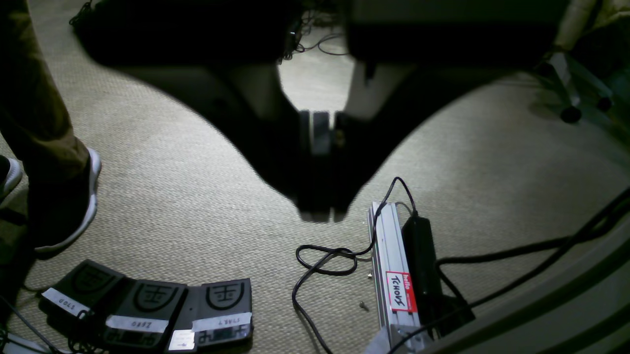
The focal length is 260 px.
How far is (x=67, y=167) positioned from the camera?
57.9 cm

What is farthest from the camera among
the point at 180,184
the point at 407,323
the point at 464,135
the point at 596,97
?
the point at 596,97

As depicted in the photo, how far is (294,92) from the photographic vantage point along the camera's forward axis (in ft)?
3.53

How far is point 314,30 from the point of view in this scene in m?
1.57

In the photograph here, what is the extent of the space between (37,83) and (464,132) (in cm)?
122.7

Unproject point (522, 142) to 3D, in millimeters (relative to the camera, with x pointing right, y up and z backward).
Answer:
(805, 132, -1037)

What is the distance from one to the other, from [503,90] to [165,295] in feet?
5.32

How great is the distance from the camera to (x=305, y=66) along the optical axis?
1.25 meters

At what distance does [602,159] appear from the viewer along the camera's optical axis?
40.67 inches

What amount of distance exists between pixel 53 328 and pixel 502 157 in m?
1.28

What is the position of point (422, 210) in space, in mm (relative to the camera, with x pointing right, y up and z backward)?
(299, -94, -736)

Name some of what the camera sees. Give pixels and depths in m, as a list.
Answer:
- white sole [92,189]: 0.639 m

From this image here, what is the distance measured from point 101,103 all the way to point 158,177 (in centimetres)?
41.4

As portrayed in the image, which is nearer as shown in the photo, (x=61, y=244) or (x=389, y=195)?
(x=61, y=244)

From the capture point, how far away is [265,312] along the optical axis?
514 millimetres

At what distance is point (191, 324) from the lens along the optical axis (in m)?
0.46

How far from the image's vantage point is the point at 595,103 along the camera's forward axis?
55.02 inches
